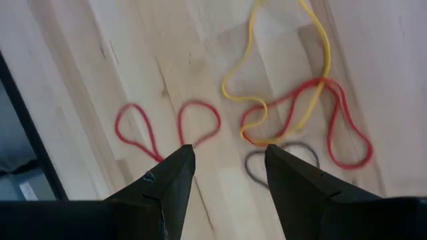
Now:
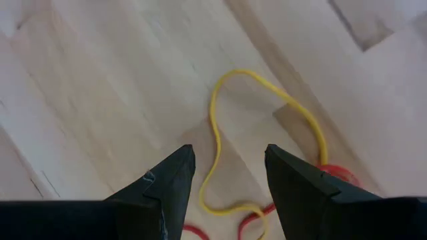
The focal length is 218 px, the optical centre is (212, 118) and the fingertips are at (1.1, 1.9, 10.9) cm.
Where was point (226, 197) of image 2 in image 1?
[242, 87]
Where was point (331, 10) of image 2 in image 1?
out of view
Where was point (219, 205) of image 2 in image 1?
[234, 91]
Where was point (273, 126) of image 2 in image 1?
[293, 39]
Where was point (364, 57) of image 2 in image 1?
out of view
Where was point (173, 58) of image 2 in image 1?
out of view
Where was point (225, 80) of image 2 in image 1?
out of view
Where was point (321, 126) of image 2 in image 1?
[331, 47]
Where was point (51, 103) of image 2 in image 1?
out of view
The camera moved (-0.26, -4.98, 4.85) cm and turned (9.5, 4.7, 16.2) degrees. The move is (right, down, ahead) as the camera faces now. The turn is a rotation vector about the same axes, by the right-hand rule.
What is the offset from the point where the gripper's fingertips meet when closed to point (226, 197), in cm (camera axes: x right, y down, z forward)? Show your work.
In image 1: (242, 87)
Lens distortion: small
Corrected for the turn = (242, 87) rotated by (-9.5, -4.7, -16.2) degrees = (219, 118)
Parallax in y = 118 - 197 = -79 px
Pixels from centre = 118 - 118 = 0 px
Depth = (focal length * move down - pixels from centre * move ahead) / parallax = (218 * (-4.98) - 0 * 4.85) / (-79) = (-1085.64 - 0) / (-79) = -1085.64 / (-79) = 13.7 cm
Right of the camera = (x - centre x) * depth / focal length = (226 - 212) * 13.7 / 218 = 0.9 cm
Down from the camera = (y - centre y) * depth / focal length = (197 - 118) * 13.7 / 218 = 5.0 cm
Offset = (right, down, depth) - fingertips = (0.9, 5.0, 13.7) - (1.1, 1.9, 10.9) = (-0.2, 3.1, 2.8) cm
Between the fingers? no
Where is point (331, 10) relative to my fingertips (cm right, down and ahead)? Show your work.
In image 1: out of view, so can't triangulate
Depth by eye ≈ 11.4 cm
Right of the camera ≈ 6.3 cm
Down from the camera ≈ -5.8 cm
Offset = (right, down, depth) - fingertips = (6.3, -5.8, 11.4) - (1.1, 1.9, 10.9) = (5.2, -7.7, 0.5) cm
Between the fingers? no
